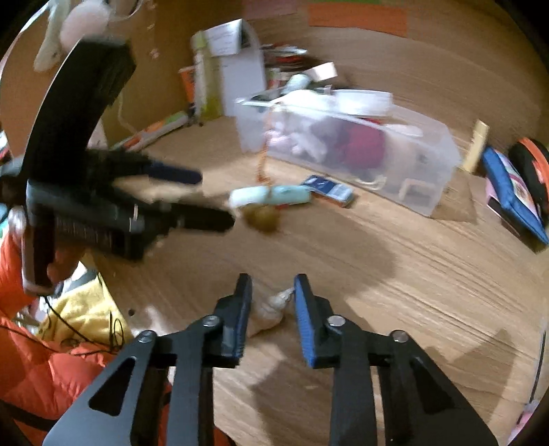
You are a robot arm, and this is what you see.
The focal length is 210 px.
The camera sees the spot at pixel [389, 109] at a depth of 18.1 centimetres.
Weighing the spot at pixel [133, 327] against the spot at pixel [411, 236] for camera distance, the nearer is the spot at pixel [133, 327].
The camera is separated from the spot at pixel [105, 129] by 31.1 centimetres.
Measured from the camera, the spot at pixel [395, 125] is 18.2 centimetres away.
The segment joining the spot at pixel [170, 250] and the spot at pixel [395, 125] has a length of 24.9 centimetres.
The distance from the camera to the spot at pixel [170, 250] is 16.4 centimetres.
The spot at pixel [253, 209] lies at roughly 17.6 centimetres from the camera.
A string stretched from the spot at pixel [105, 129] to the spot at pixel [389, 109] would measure 50.1 centimetres.
